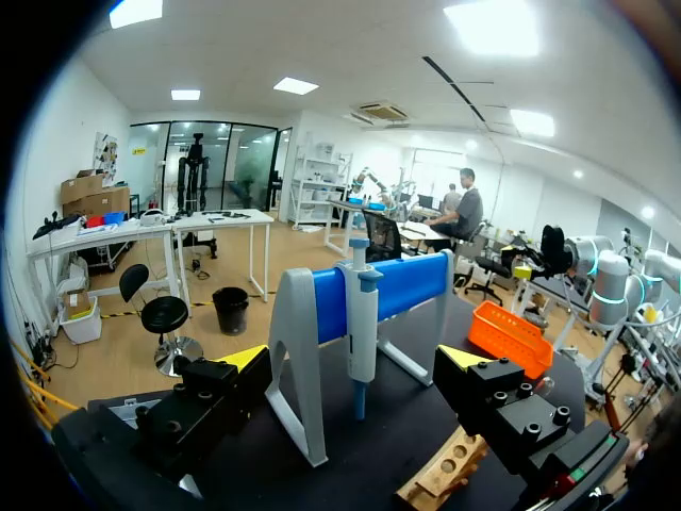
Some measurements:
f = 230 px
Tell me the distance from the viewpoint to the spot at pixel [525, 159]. 310.8 cm
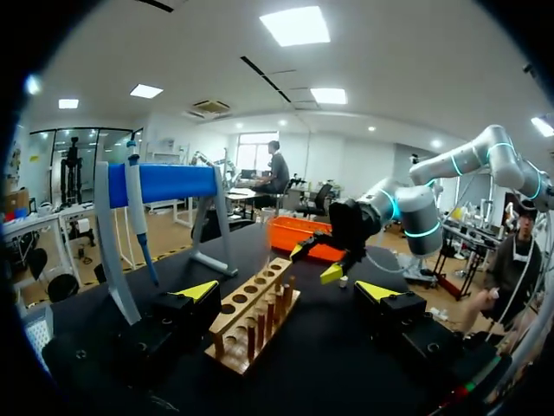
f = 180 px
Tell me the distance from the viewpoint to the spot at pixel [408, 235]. 38.0 cm
